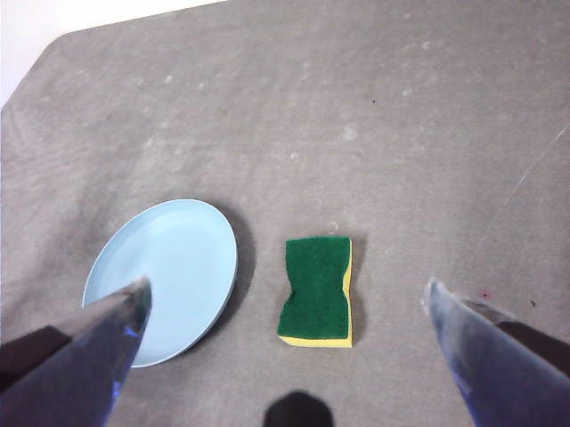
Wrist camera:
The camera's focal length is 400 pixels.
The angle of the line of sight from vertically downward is 36°.
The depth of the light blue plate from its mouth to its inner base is 1.7 cm.
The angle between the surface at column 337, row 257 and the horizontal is 14°.
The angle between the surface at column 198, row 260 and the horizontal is 1°.
